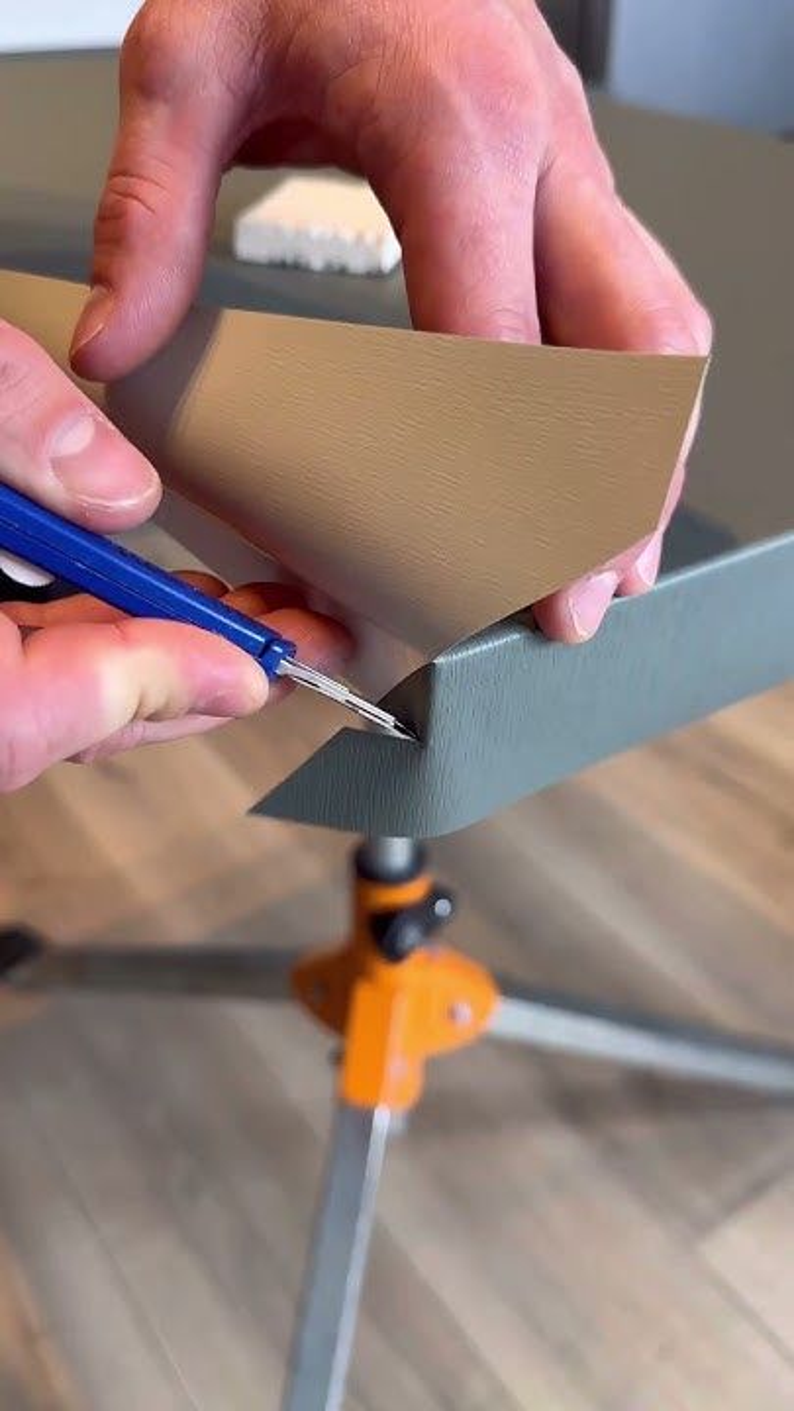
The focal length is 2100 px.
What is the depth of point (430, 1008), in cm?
122.5
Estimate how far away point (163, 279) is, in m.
0.802
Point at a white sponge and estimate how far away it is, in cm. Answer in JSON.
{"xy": [318, 228], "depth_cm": 97.6}
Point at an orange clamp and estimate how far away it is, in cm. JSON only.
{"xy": [393, 1002], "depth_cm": 120.0}
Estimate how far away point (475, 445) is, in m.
0.719
